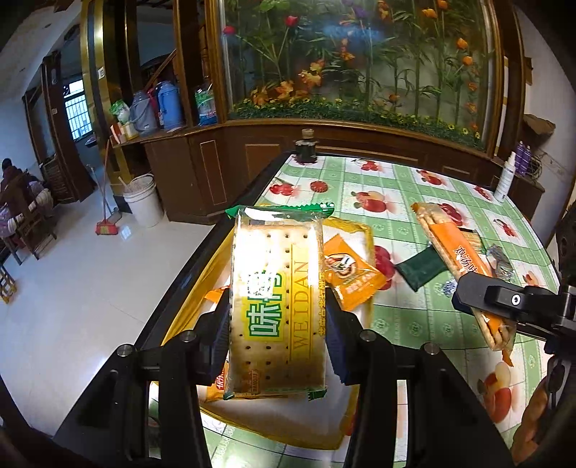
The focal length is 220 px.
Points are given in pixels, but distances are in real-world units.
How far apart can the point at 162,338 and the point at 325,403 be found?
193 millimetres

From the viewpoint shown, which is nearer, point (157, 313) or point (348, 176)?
point (157, 313)

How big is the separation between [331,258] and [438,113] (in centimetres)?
136.6

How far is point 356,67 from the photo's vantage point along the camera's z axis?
0.900 m

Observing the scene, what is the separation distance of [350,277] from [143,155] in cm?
205.2

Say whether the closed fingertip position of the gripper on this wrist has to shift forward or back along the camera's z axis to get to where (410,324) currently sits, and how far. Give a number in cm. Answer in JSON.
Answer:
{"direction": "forward", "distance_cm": 8.9}

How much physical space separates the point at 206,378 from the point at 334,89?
1.353m

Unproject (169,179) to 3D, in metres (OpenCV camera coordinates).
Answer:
(-0.784, -0.411, 1.445)

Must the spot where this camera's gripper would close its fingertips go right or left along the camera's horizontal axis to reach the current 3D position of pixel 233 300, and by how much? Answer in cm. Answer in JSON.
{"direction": "left", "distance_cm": 2.0}

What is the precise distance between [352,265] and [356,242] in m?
0.087

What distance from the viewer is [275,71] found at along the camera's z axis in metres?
1.030

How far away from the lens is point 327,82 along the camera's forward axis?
3.284ft

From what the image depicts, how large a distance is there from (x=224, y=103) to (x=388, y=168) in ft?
3.615

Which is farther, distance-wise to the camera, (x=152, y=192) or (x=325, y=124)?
(x=152, y=192)

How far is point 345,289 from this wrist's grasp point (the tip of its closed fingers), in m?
0.108

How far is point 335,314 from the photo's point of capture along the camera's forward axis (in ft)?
0.298

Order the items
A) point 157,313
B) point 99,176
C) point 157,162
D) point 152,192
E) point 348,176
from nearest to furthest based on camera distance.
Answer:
point 157,313 → point 348,176 → point 157,162 → point 152,192 → point 99,176

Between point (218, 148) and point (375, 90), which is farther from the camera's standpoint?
point (218, 148)

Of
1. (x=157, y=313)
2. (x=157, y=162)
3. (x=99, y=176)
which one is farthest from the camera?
(x=99, y=176)

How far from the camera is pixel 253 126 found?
3.994ft

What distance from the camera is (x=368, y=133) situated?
107.0 cm

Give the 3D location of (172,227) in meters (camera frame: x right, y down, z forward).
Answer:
(-0.846, -0.069, 1.657)

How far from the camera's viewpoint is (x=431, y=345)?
6.1 cm

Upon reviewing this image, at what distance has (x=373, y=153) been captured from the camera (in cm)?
113.5

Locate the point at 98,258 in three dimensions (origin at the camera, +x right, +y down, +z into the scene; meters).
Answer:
(-1.521, 0.188, 1.430)

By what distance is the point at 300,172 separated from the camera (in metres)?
0.540

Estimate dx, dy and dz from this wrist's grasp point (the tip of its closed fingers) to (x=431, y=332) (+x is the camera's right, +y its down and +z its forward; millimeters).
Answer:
(190, 83, 73)
